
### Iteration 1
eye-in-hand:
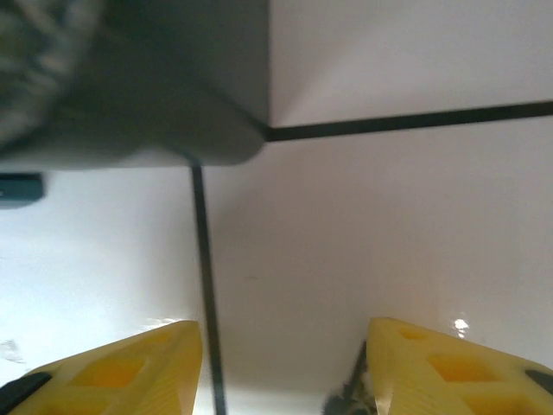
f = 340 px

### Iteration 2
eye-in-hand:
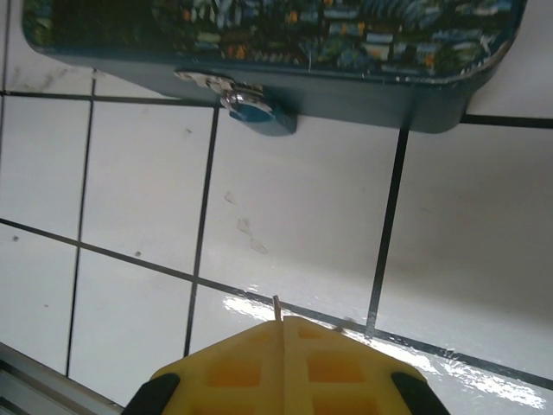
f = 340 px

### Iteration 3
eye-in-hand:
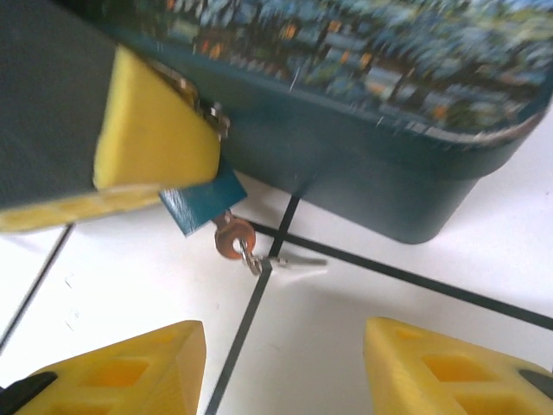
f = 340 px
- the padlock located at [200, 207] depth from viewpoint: 0.104 meters
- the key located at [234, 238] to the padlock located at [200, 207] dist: 0.018 meters
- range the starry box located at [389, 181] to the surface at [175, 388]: 0.070 meters
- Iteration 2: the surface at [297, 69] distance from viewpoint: 0.092 meters
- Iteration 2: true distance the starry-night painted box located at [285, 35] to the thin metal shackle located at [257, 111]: 0.056 meters
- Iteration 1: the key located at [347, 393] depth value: 0.099 meters
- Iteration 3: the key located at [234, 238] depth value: 0.115 meters
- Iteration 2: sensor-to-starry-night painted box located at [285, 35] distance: 0.092 meters
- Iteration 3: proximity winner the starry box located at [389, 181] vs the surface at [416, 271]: the starry box located at [389, 181]
